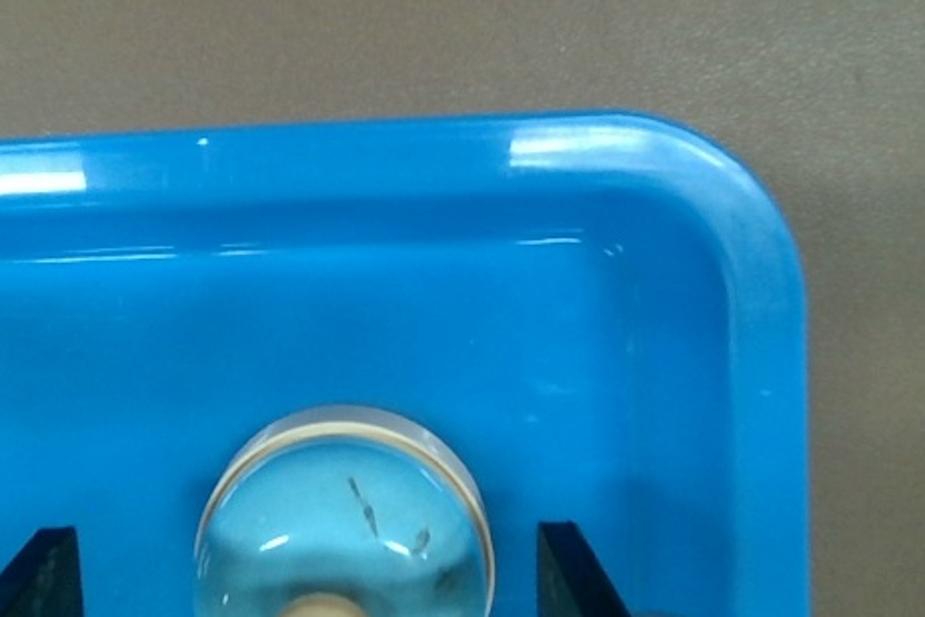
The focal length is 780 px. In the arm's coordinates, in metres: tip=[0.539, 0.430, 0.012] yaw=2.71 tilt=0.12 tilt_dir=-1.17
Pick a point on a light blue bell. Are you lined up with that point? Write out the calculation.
Light blue bell: pixel (345, 563)
Spot straight below the gripper: (308, 537)
Gap right in the image ~ 0.010 m
Gap up in the image ~ 0.006 m (measured parallel to the ground, though from here the point appears below the landing spot)
Image right, in the arm's axes = (cos(yaw), sin(yaw)) = (cos(2.71), sin(2.71)) = (-0.908, 0.418)
Image up, in the arm's axes = (-sin(yaw), cos(yaw)) = (-0.418, -0.908)
Move = gap right * image right + gap up * image up = 0.010 * (-0.908, 0.418) + 0.006 * (-0.418, -0.908) = (-0.012, -0.001) m
New position = tip + move = (0.539, 0.430) + (-0.012, -0.001) = (0.527, 0.429) m
Distance to move = sqrt((-0.012)**2 + (-0.001)**2) = 0.012 m
Lined up (within 0.02 m)? 0.012 < 0.02, so yes
